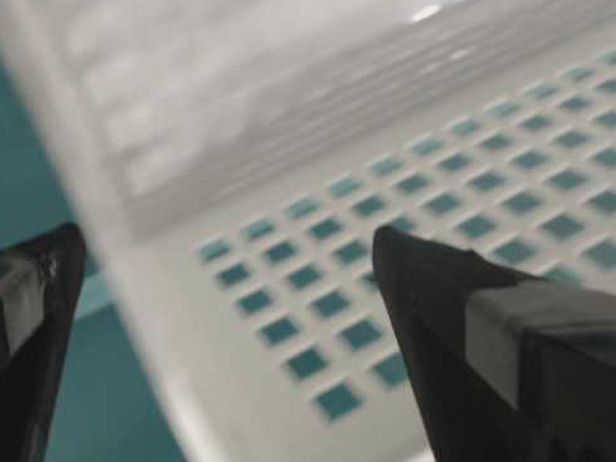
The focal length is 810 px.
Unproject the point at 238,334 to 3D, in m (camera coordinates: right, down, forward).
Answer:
(-0.019, 0.028, 0.217)

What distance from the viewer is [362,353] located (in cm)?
20.0

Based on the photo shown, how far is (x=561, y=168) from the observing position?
241mm

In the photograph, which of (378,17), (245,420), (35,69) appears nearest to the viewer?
(245,420)

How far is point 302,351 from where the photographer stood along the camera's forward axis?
21.2 centimetres

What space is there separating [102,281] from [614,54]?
0.19 m

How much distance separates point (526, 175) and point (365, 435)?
0.10m

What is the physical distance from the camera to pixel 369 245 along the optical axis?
0.769 ft

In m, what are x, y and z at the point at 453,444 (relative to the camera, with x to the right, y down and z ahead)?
(0.023, 0.034, 0.132)

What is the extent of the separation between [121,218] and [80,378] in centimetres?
5.9

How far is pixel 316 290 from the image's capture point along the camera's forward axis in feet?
0.73

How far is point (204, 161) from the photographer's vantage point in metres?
0.26

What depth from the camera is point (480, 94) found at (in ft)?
0.93

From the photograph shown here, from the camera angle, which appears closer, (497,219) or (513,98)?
(497,219)

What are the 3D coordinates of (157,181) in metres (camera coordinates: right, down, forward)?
(-0.048, -0.016, 0.253)

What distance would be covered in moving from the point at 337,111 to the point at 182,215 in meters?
0.06

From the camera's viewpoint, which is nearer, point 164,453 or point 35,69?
point 35,69

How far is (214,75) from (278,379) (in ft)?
0.33

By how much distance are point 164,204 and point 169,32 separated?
2.16 inches

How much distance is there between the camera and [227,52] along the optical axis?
24.7cm

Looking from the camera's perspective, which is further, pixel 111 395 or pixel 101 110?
pixel 111 395

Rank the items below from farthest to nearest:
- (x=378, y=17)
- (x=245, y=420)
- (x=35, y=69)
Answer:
(x=378, y=17) → (x=35, y=69) → (x=245, y=420)

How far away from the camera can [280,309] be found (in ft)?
0.72
